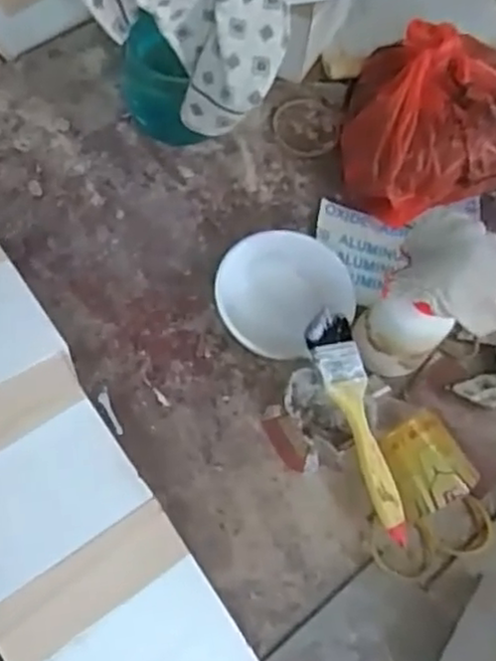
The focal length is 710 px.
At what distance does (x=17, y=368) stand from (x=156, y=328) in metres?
0.169

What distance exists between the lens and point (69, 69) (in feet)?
2.318

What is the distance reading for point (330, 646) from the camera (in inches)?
21.22

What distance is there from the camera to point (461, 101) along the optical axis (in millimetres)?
626

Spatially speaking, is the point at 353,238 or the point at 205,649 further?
the point at 353,238

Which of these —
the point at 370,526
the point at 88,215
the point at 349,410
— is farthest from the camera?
the point at 88,215

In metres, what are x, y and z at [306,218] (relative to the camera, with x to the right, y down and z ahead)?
(0.054, -0.106, 0.673)

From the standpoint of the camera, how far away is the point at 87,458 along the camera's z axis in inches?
17.70

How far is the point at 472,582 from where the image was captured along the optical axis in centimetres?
56.9

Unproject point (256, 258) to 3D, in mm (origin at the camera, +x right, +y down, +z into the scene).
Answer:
(7, -62, 614)

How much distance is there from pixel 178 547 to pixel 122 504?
43 millimetres

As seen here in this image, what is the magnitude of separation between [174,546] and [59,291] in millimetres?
273

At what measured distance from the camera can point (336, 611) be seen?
55.0 cm

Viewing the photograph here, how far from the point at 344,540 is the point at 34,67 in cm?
54.2

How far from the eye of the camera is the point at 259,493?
579mm

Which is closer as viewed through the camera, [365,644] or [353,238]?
[365,644]

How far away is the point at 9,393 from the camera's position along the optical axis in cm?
45.8

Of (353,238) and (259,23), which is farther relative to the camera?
(353,238)

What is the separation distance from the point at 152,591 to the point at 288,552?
16.5cm

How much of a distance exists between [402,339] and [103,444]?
25.1 cm

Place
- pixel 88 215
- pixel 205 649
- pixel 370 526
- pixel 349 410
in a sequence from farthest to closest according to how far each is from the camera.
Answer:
pixel 88 215, pixel 370 526, pixel 349 410, pixel 205 649

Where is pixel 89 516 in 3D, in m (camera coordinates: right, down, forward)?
(-0.099, 0.115, 0.439)

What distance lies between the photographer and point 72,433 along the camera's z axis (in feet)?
1.485
